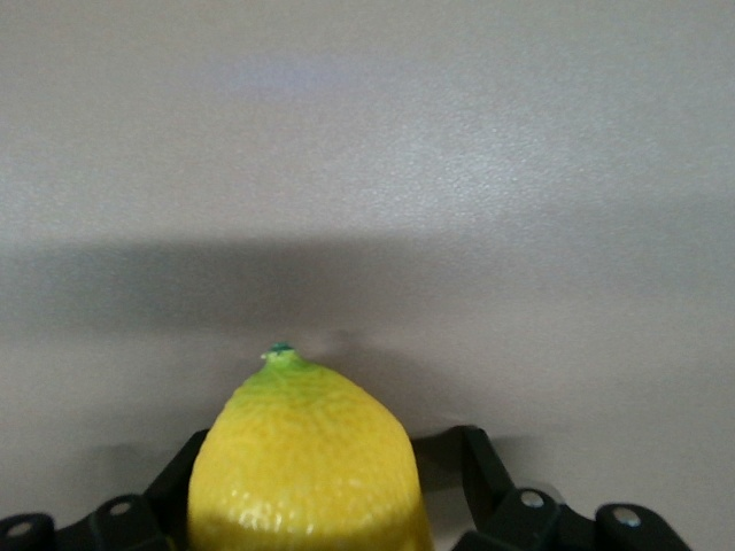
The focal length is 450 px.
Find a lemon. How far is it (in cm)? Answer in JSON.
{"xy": [304, 465], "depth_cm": 10.0}
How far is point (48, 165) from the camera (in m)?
0.132
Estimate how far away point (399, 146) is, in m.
0.133
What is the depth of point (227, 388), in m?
0.141
